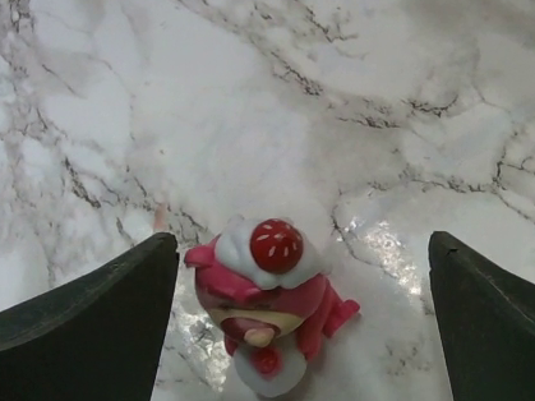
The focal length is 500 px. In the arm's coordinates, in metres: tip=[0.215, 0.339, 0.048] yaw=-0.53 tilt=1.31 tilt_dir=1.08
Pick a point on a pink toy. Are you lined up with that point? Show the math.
Pink toy: pixel (264, 289)
Where the gripper would land if lowered vertically: (300, 246)
Gap right in the picture ≈ -0.005 m
Gap up in the picture ≈ -0.017 m
Picture right, in the arm's axes = (cos(yaw), sin(yaw)) = (cos(-0.53), sin(-0.53)) = (0.863, -0.506)
Picture up, in the arm's axes = (-sin(yaw), cos(yaw)) = (0.506, 0.863)
Move = gap right * picture right + gap up * picture up = -0.005 * (0.863, -0.506) + (-0.017) * (0.506, 0.863) = (-0.013, -0.012) m
New position = tip + move = (0.215, 0.339) + (-0.013, -0.012) = (0.202, 0.327) m
Distance to move = sqrt((-0.013)^2 + (-0.012)^2) = 0.018 m
Lined up (within 0.02 m)? 0.018 < 0.02, so yes
